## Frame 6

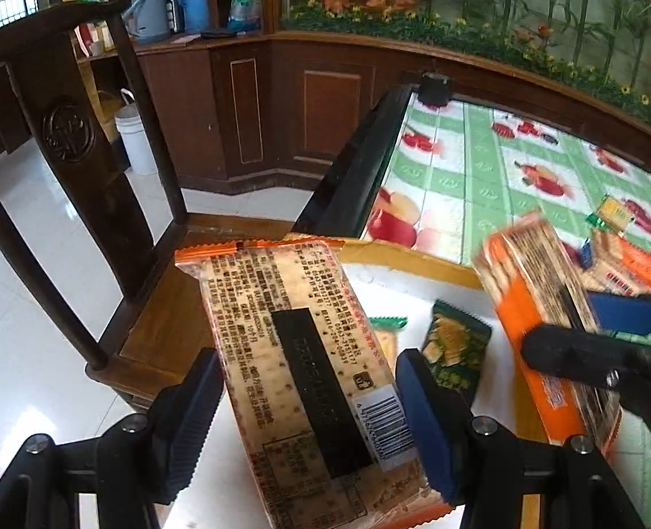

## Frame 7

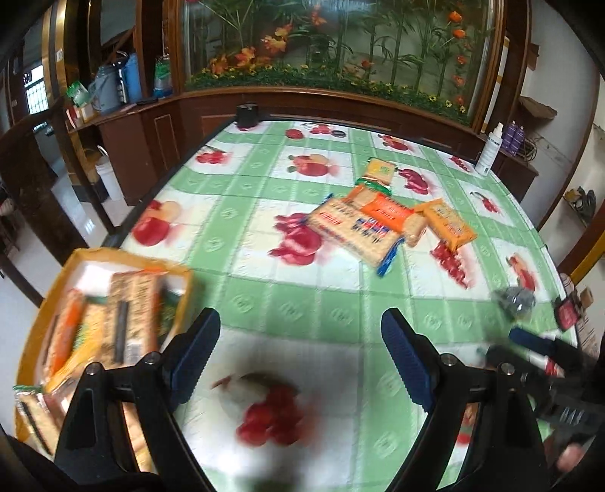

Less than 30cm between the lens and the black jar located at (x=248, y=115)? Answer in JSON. {"estimate": false}
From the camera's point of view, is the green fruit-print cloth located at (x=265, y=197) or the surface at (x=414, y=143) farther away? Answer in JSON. {"estimate": "surface at (x=414, y=143)"}
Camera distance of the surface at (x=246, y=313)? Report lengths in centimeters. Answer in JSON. {"estimate_cm": 20.9}
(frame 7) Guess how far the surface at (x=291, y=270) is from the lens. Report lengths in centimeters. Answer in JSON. {"estimate_cm": 24.5}
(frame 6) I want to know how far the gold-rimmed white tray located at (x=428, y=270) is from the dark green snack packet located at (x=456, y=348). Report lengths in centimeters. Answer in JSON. {"estimate_cm": 5.7}
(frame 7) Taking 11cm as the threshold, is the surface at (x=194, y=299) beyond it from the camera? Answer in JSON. {"estimate": true}
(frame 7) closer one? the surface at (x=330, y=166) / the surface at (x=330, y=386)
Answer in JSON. {"estimate": "surface at (x=330, y=386)"}
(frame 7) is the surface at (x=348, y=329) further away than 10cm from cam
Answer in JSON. {"estimate": true}
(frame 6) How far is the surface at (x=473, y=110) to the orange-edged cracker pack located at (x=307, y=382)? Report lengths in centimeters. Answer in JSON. {"estimate_cm": 63.9}
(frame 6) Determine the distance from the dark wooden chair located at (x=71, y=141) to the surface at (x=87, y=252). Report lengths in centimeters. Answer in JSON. {"estimate_cm": 116.7}
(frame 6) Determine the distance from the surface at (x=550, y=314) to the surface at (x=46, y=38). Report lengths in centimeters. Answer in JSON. {"estimate_cm": 56.6}
